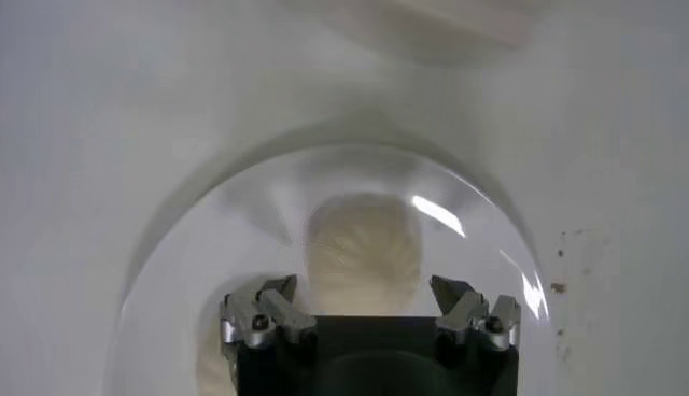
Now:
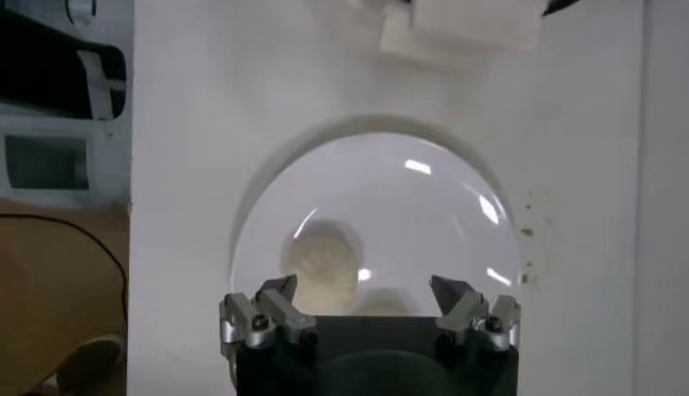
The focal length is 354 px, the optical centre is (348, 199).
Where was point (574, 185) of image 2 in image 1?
[621, 223]
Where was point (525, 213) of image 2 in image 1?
[557, 263]
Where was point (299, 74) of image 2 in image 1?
[236, 52]
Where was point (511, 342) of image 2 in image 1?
on the gripper
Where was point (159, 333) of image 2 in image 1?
out of view
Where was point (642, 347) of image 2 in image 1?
out of view
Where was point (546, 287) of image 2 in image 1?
[582, 364]
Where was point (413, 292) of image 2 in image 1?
hidden
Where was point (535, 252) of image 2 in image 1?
[568, 315]
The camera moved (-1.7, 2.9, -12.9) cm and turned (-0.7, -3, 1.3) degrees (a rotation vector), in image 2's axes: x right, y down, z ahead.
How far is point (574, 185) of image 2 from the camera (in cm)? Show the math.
Same point in image 1: (621, 223)
Lens distortion: small
Without the rotation = (621, 223) rotated by (0.7, 3, -1.3) degrees = (652, 213)
Disparity in x = 652 - 574 = 78 px
Pixels from centre = 652 - 348 = 304 px
Depth = (focal length * move right - pixels from centre * move ahead) / disparity = (354 * (-1.7) - 304 * (-12.9)) / 78 = (-601.8 - (-3921.6)) / 78 = 3319.8 / 78 = 42.6 cm
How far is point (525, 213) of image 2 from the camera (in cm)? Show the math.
Same point in image 1: (557, 263)
Lens distortion: small
Without the rotation = (557, 263) rotated by (0.7, 3, -1.3) degrees = (584, 255)
Disparity in x = 584 - 525 = 59 px
Pixels from centre = 584 - 348 = 236 px
Depth = (focal length * move right - pixels from centre * move ahead) / disparity = (354 * (-1.7) - 236 * (-12.9)) / 59 = (-601.8 - (-3044.4)) / 59 = 2442.6 / 59 = 41.4 cm
